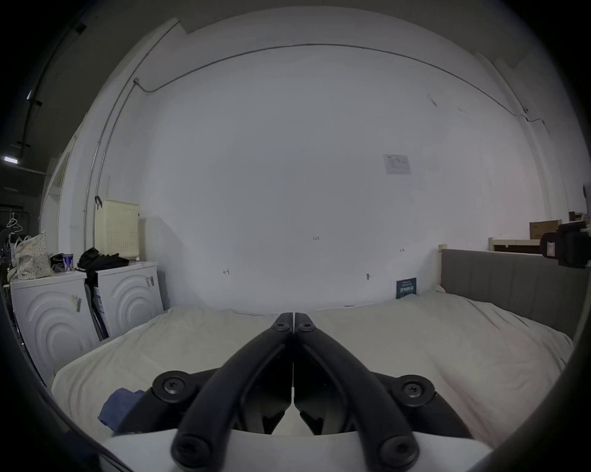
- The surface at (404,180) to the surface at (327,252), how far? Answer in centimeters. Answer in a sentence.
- The surface at (404,180) and the surface at (327,252) sit about 80.4 centimeters from each other.
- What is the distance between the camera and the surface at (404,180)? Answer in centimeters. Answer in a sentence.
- In this image, the depth of the surface at (404,180) is roughly 111.3 centimeters.
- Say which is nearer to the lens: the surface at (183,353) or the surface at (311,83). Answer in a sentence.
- Between the surface at (183,353) and the surface at (311,83), the one more in the foreground is the surface at (183,353).
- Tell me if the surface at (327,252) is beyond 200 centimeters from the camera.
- No.
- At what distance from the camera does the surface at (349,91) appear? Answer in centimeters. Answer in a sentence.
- The surface at (349,91) is at a depth of 114.0 centimeters.
